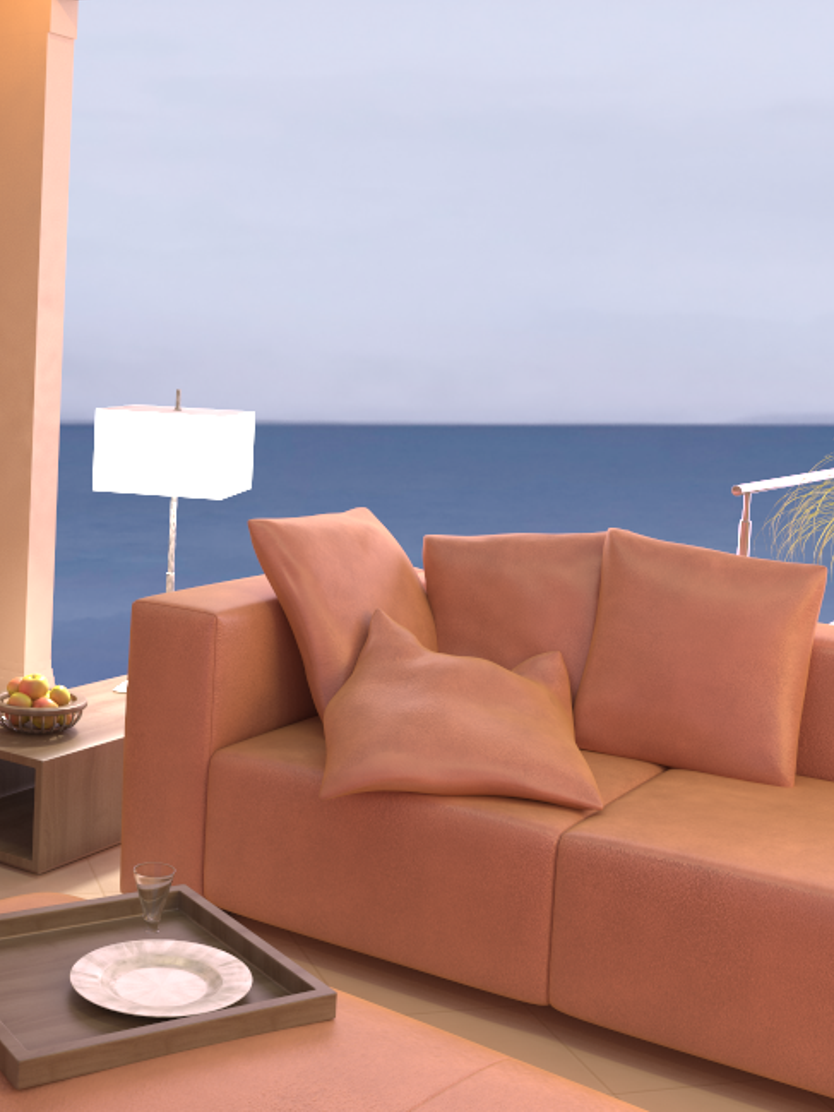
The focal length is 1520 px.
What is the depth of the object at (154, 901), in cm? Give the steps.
Opposite edges: (168, 864), (151, 929)
Actual size ≈ 9.7 cm
Size in the image = √((168 - 151)² + (929 - 864)²) = 67 px
Depth = focal length × actual size / size in the image = 1520 × 9.7 / 67 = 220.1 cm
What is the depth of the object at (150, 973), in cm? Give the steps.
Opposite edges: (70, 977), (252, 977)
Actual size ≈ 24.0 cm
Size in the image = 252 - 70 = 182 px
Depth = focal length × actual size / size in the image = 1520 × 24.0 / 182 = 200.4 cm
